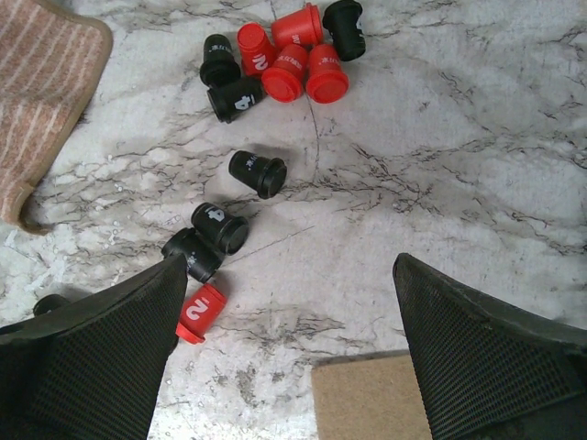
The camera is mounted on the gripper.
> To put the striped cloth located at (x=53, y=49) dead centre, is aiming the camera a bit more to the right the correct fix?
No
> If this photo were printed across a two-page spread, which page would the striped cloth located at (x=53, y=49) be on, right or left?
Left
